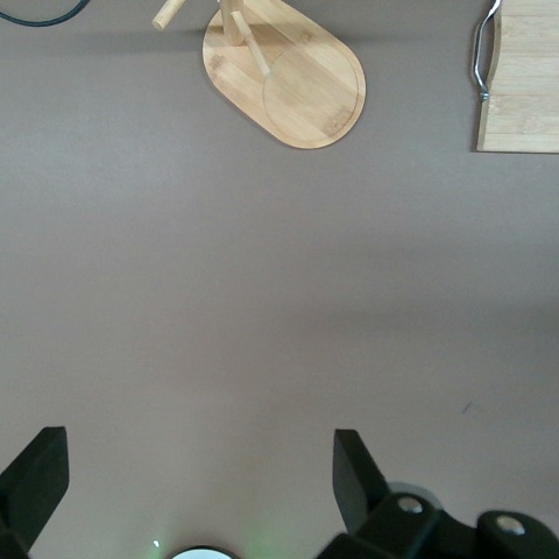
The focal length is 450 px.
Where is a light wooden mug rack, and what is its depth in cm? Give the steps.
Location: (313, 92)
Edge pixels: (248, 114), (316, 24)
Size in the image = sqrt((316 - 248)^2 + (114 - 24)^2) = 113 px
Physical size: about 13.5 cm
Depth = focal length * physical size / size in the image = 450 * 13.5 / 113 = 53.8 cm
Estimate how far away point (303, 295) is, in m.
0.628
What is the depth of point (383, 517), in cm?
10.2
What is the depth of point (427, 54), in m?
0.561
